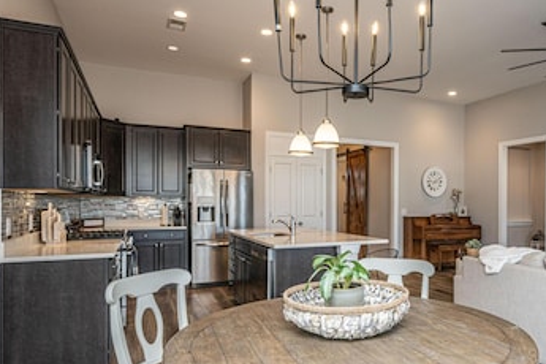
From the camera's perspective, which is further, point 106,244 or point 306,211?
point 306,211

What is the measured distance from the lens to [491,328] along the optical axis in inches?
57.2

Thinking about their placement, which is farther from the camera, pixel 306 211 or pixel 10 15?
pixel 306 211

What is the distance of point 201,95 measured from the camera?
23.5 feet

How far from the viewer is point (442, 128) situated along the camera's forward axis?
761 cm

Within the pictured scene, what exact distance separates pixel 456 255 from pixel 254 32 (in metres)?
4.87

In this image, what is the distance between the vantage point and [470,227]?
711cm

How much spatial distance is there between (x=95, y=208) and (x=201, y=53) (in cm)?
265

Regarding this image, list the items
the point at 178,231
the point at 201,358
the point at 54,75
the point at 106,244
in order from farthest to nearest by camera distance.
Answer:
the point at 178,231 → the point at 106,244 → the point at 54,75 → the point at 201,358

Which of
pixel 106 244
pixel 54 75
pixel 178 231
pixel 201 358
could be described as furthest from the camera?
pixel 178 231

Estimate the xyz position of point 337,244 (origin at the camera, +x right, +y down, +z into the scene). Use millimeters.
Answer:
(622, 590, 3966)

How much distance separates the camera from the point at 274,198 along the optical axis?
21.6ft

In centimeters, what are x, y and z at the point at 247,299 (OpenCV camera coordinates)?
(-25, 131, 478)

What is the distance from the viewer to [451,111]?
7700 millimetres

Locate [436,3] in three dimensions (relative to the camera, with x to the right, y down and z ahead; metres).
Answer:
(1.60, -1.72, 4.17)

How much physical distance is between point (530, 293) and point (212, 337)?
8.03 feet

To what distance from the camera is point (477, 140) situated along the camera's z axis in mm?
7420

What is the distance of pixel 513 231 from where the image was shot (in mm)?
7095

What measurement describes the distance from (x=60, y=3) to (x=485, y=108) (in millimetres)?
6262

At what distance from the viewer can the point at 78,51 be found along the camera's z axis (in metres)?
6.29

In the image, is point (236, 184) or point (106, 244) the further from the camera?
point (236, 184)

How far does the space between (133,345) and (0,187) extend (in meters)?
1.62

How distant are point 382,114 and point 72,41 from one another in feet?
14.5
